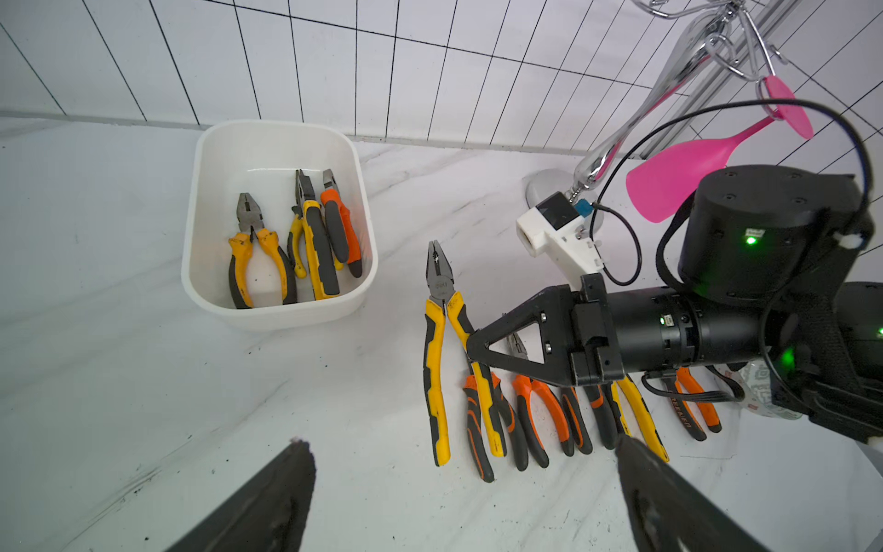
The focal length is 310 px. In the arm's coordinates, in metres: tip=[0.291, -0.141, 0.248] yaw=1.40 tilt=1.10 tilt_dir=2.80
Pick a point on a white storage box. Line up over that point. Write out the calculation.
White storage box: pixel (267, 153)
Spot straight below the gripper: (375, 488)
Error right in the picture ≈ -0.190 m
Error up in the picture ≈ 0.345 m
Picture right, in the arm's axes = (cos(yaw), sin(yaw)) = (cos(1.40), sin(1.40)) = (0.170, 0.985)
Picture up, in the arm's axes = (-sin(yaw), cos(yaw)) = (-0.985, 0.170)
Move = error right * picture right + error up * picture up = -0.190 * (0.170, 0.985) + 0.345 * (-0.985, 0.170) = (-0.372, -0.129) m
New position = tip + move = (0.291, -0.141) + (-0.372, -0.129) = (-0.081, -0.270) m
Length of the move = sqrt((-0.372)^2 + (-0.129)^2) = 0.394 m
Lined up before moving (within 0.02 m)? 0.394 >= 0.02, so no
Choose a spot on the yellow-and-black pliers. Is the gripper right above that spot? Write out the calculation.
Yellow-and-black pliers: pixel (440, 335)
Spot straight below the gripper: (375, 488)
Error right in the picture ≈ 0.024 m
Error up in the picture ≈ 0.088 m
Picture right, in the arm's axes = (cos(yaw), sin(yaw)) = (cos(1.40), sin(1.40)) = (0.170, 0.985)
Picture up, in the arm's axes = (-sin(yaw), cos(yaw)) = (-0.985, 0.170)
Move = error right * picture right + error up * picture up = 0.024 * (0.170, 0.985) + 0.088 * (-0.985, 0.170) = (-0.083, 0.039) m
New position = tip + move = (0.291, -0.141) + (-0.083, 0.039) = (0.208, -0.102) m
Length of the move = sqrt((-0.083)^2 + 0.039^2) = 0.092 m
Lined up (within 0.02 m)? 0.092 >= 0.02, so no
